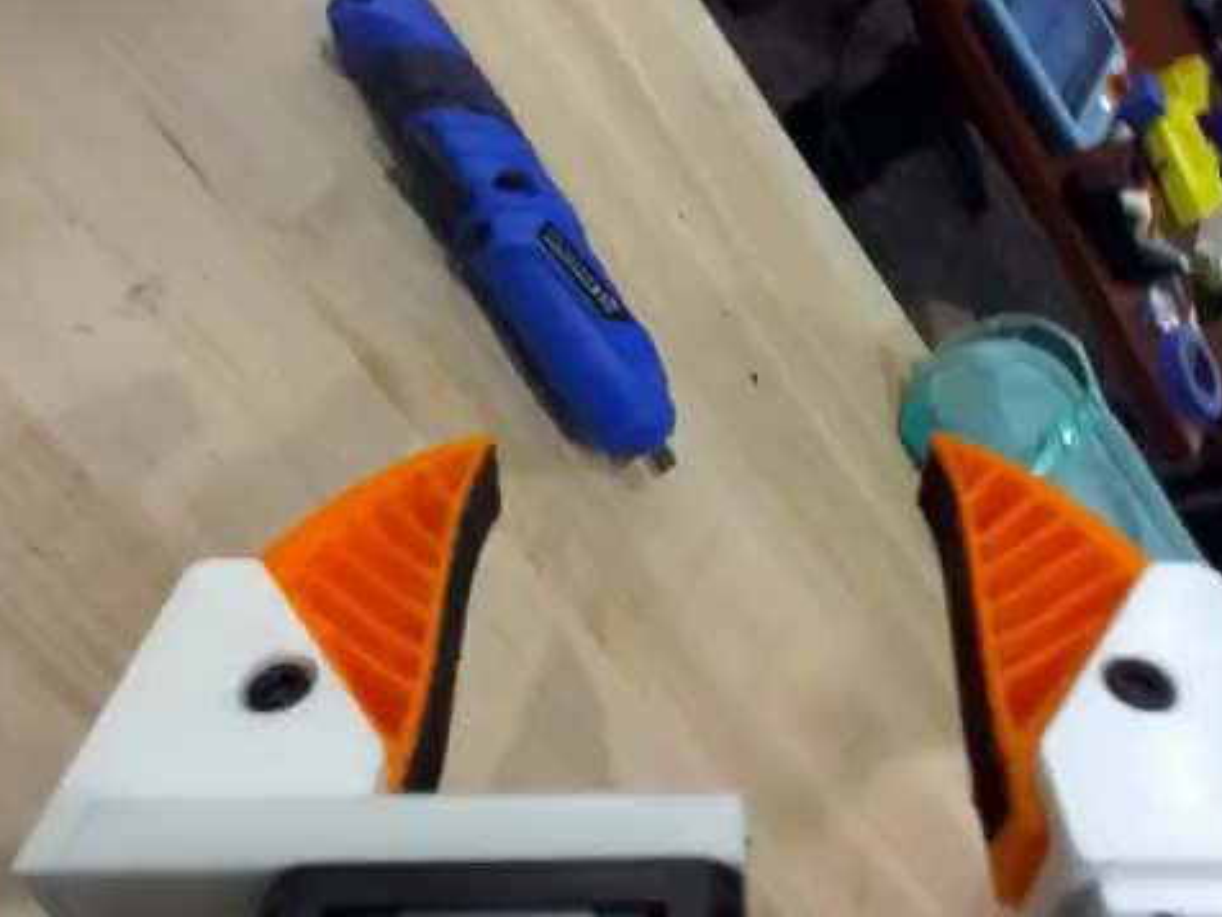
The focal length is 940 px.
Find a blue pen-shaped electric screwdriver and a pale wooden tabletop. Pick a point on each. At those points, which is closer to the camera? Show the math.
Blue pen-shaped electric screwdriver: pixel (496, 211), depth ≈ 18.9 cm
Pale wooden tabletop: pixel (160, 378), depth ≈ 15.9 cm
Compare the depths: 15.9 < 18.9
Closer to the camera: pale wooden tabletop
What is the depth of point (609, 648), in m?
0.269
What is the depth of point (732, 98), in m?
0.248
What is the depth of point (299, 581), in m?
0.140
